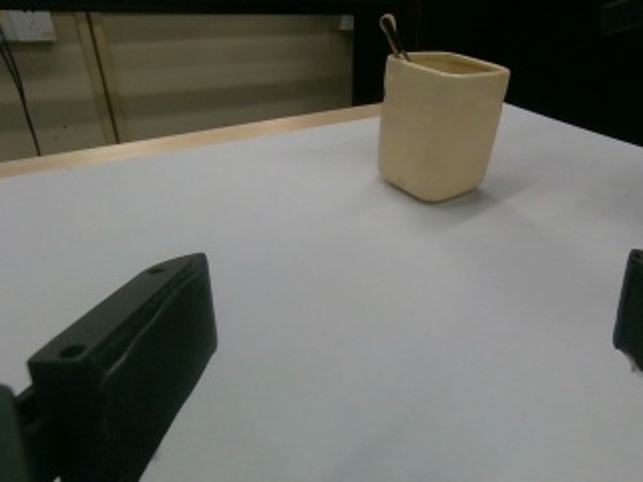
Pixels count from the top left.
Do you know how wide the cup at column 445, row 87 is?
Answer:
Somewhere near 3.9 inches.
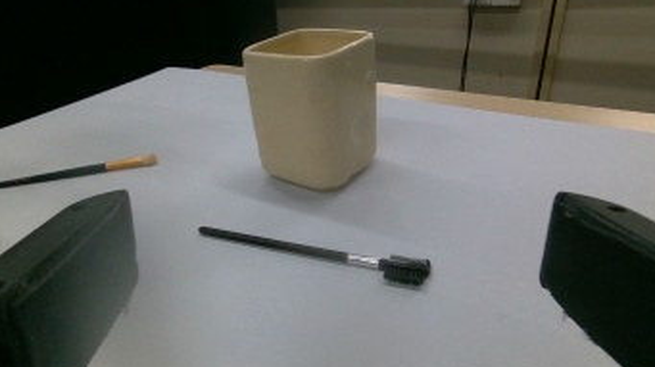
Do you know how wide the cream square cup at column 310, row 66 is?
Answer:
Somewhere near 3.8 inches.
